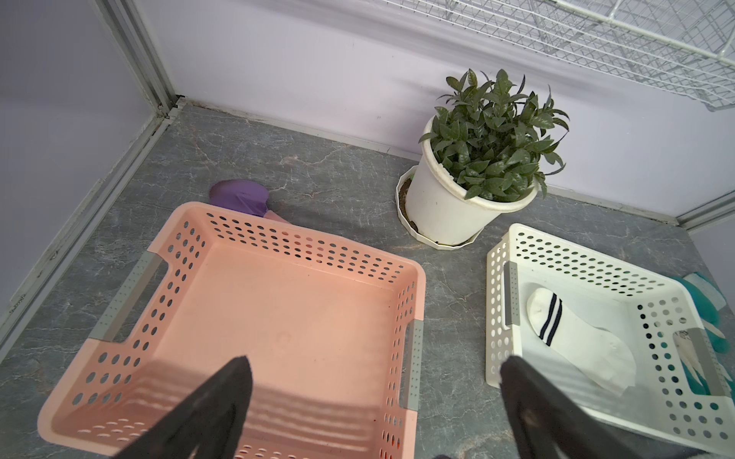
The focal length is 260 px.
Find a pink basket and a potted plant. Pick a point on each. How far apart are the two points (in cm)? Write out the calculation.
Pink basket: pixel (281, 293), depth ≈ 34.8 cm
Potted plant: pixel (486, 140), depth ≈ 34.4 cm
Gap across the image ≈ 33.5 cm
Depth gap = 34.8 - 34.4 = 0.4 cm
Straight-line distance = √(gap across the image² + depth gap²) = √(33.5² + 0.4²) = 33.5 cm
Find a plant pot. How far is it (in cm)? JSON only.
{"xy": [448, 217], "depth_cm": 36.5}
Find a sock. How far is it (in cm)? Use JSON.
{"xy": [593, 349], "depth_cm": 39.4}
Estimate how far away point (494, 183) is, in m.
0.30
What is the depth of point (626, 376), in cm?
37.7
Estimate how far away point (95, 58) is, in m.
0.37
